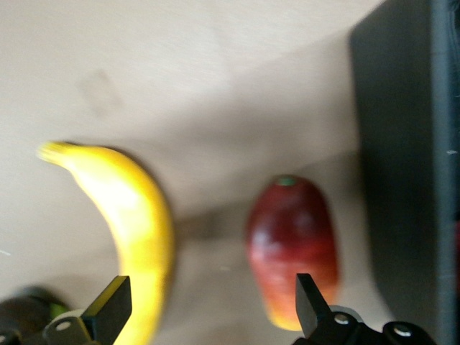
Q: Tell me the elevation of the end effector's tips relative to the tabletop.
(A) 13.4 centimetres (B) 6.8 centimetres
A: B
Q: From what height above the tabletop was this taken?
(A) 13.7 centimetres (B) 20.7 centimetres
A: B
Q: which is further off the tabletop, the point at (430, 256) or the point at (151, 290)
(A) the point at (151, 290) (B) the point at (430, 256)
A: B
